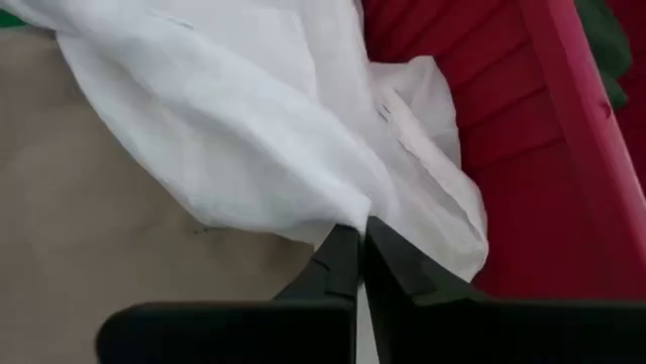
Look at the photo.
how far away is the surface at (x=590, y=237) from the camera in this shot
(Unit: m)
It's about 0.170 m away.
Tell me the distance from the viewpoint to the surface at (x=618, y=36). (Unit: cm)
I'd say 39.2 cm.
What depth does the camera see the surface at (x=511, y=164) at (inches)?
It's roughly 8.3 in from the lens.
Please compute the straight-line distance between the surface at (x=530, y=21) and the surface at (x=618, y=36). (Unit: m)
0.326 m
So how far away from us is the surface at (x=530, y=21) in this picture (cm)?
Its depth is about 18.6 cm.
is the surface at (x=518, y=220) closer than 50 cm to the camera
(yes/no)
Yes.
